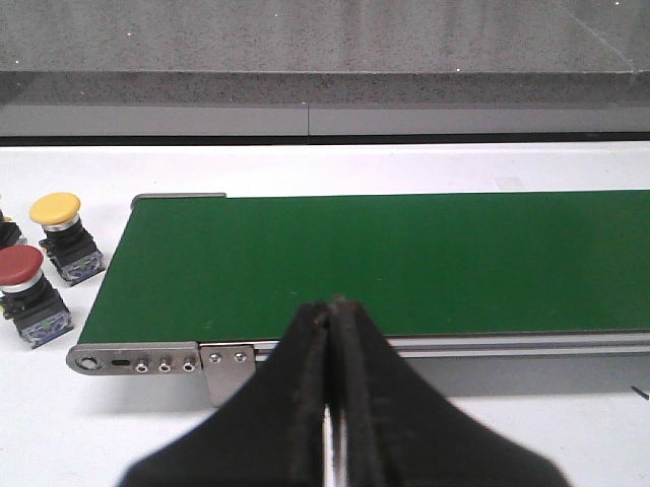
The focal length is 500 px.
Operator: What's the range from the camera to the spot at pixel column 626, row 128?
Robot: The camera is 24.8in from the spot at pixel column 626, row 128.
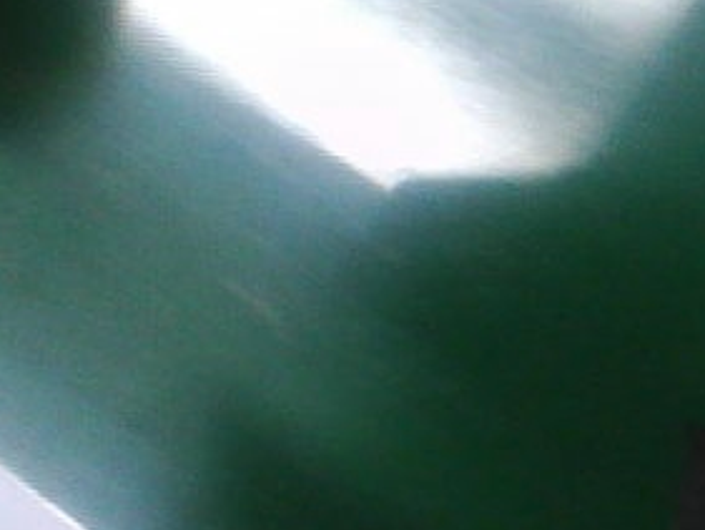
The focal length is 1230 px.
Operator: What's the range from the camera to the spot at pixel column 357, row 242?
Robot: The camera is 8.1in from the spot at pixel column 357, row 242.
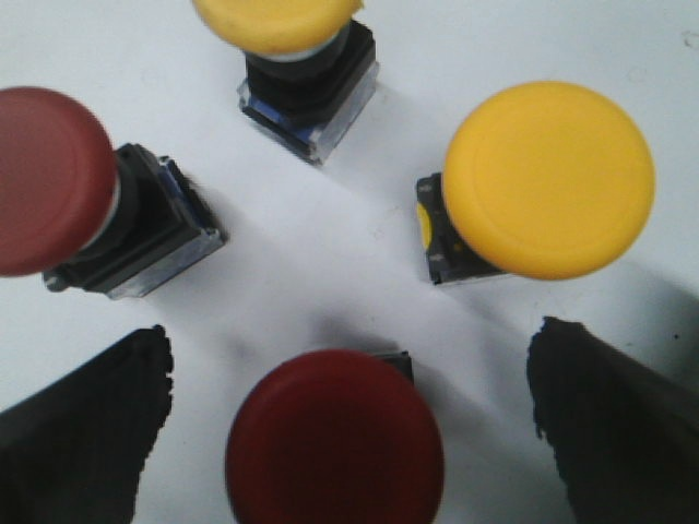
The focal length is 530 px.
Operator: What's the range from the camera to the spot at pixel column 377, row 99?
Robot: The camera is 7.2in from the spot at pixel column 377, row 99.
